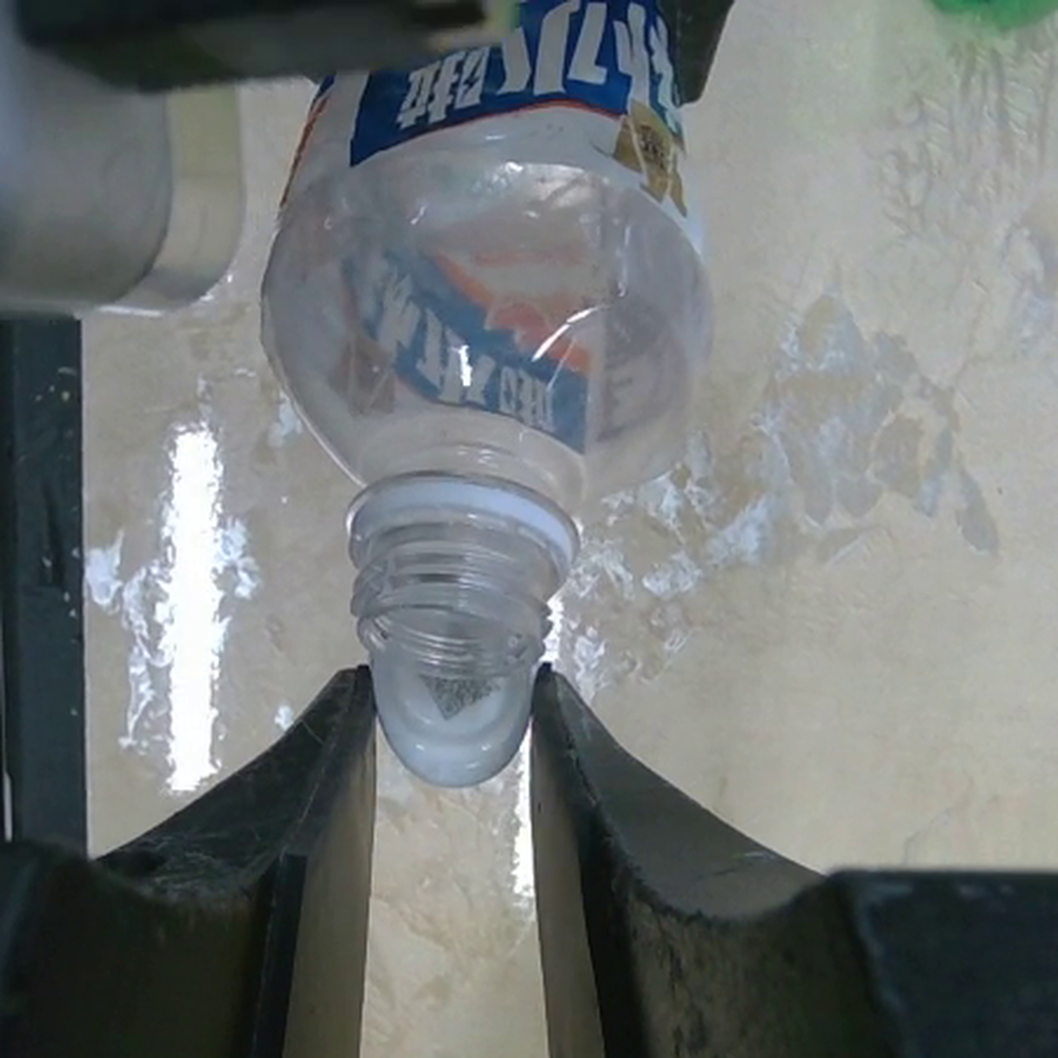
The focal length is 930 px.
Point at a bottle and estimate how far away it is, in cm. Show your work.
Position in the image: (487, 295)
Edges: (306, 421), (702, 362)
Apparent size = √((702 − 306)² + (421 − 362)²) = 400 px
Real size ≈ 6.0 cm
Distance from the camera = focal length × real size ÷ apparent size = 930 × 6.0 ÷ 400 = 13.9 cm
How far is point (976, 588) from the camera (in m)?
0.350
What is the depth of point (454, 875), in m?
0.347
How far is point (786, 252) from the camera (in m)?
0.333
